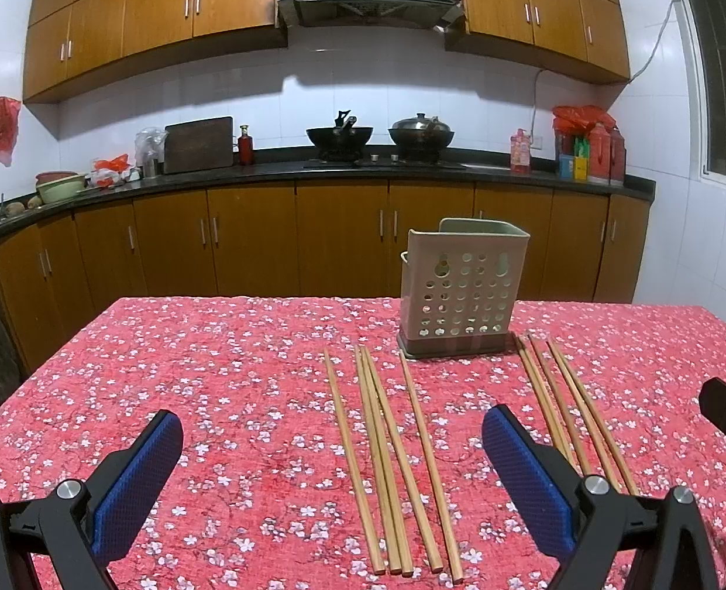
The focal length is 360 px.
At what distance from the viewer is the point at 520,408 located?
1.029 ft

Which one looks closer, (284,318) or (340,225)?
(284,318)

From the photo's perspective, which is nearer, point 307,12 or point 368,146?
point 307,12

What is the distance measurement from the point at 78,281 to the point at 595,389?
6.437 feet

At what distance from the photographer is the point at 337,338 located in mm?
432

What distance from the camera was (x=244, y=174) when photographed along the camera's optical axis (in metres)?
1.409

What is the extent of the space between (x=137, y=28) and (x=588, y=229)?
8.173 feet

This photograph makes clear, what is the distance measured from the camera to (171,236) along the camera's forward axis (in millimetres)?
1419

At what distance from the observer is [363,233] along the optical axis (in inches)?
58.90

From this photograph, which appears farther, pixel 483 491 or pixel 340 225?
pixel 340 225

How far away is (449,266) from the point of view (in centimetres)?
35.5

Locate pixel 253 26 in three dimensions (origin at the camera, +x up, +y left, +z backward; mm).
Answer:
(1250, 473, -1269)

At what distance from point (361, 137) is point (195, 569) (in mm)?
1642

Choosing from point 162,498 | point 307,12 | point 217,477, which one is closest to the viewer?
point 162,498

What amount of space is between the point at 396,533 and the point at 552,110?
2423 mm

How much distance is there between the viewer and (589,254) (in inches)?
63.56

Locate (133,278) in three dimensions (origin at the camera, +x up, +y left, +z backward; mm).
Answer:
(88, 1089, -1469)

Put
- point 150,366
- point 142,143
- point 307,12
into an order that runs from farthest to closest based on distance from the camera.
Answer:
point 142,143
point 307,12
point 150,366

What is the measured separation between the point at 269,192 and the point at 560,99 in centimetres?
190.3

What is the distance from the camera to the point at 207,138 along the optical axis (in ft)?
5.683

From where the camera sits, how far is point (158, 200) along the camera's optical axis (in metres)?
1.349

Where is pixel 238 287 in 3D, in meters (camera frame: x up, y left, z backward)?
(0.035, 0.553, -1.542)

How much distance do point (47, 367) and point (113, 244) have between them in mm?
1366
